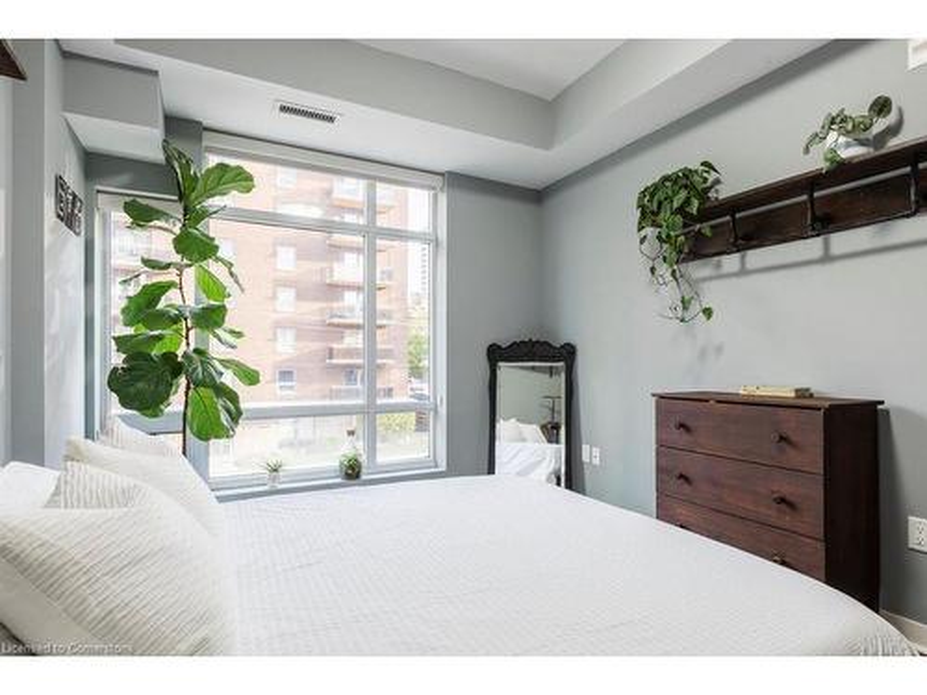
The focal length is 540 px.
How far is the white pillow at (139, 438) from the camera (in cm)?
160.9
